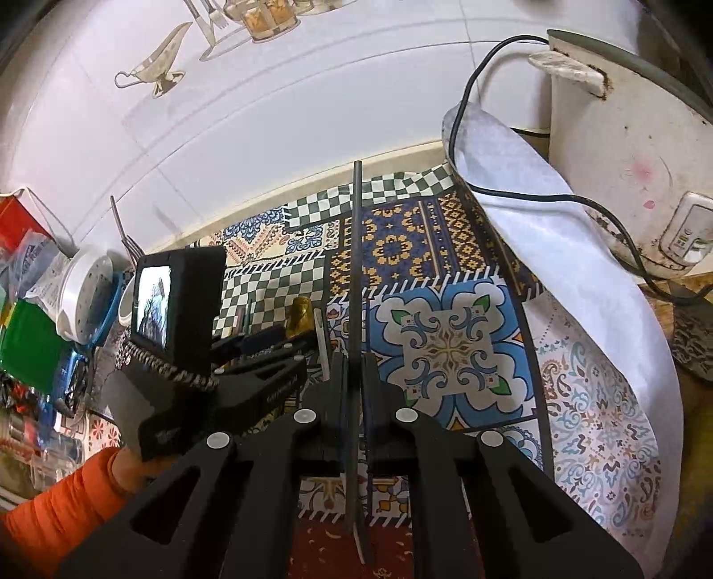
the dark slim stick seen at (357, 258) observed depth ... 5.6 inches.
lens-to-cloth seen at (556, 267) distance ... 7.9 inches.
camera range to the spoon seen at (300, 312) ... 10.4 inches.
the point at (462, 205) depth value ... 11.3 inches.
deeper object, the point at (398, 204) vs the point at (452, 262) ... The point at (398, 204).
camera range to the point at (567, 322) ... 6.5 inches.
viewer distance to the point at (155, 115) ... 9.1 inches.
